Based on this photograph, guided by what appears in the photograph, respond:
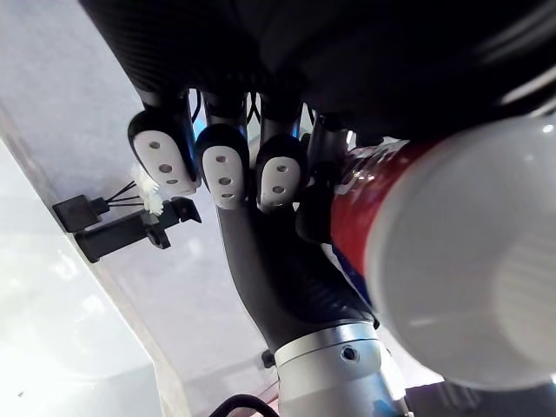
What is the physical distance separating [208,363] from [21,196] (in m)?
0.53

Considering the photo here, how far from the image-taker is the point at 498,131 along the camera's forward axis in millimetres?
46

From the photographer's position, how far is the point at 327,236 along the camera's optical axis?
0.10m

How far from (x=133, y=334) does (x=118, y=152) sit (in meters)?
0.29

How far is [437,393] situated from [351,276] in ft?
0.18

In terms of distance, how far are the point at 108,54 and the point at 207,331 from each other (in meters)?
0.58

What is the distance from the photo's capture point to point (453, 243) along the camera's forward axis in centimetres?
4.8

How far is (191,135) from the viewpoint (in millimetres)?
94

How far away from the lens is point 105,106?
1.351 feet

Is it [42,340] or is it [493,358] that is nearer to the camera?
[493,358]

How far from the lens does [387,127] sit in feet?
0.20

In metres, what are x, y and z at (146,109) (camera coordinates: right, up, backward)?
(-0.043, 0.033, -0.082)

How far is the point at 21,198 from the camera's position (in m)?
0.30

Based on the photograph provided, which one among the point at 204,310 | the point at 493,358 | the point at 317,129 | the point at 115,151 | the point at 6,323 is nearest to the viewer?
the point at 493,358

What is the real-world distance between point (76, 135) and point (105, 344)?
31.3cm

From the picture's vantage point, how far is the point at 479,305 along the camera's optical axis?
0.05 meters

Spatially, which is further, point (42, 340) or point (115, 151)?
point (115, 151)

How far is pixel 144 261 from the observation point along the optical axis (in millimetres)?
523

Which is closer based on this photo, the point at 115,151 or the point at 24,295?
the point at 24,295

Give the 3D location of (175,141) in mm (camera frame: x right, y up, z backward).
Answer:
(-36, 24, -86)

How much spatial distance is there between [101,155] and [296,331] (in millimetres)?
463

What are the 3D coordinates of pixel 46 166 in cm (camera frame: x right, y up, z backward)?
(-35.4, 7.2, -38.7)

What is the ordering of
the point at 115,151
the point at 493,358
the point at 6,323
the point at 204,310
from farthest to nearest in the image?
1. the point at 204,310
2. the point at 115,151
3. the point at 6,323
4. the point at 493,358
